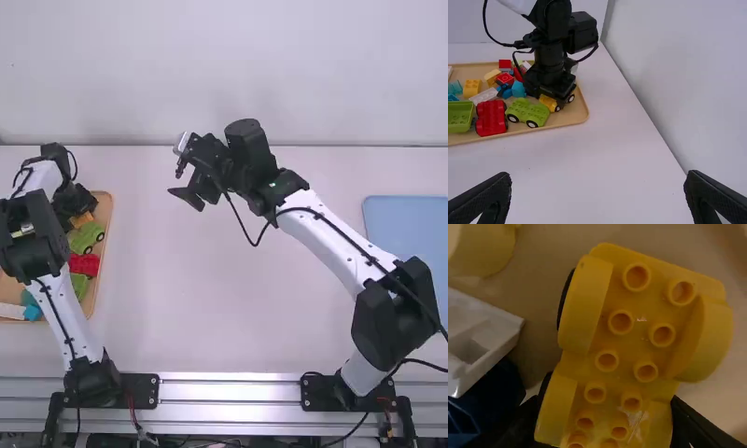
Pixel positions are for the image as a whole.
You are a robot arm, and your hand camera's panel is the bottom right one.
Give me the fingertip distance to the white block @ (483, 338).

That's about 6.3 cm.

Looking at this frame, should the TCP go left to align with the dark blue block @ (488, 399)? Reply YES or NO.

YES.

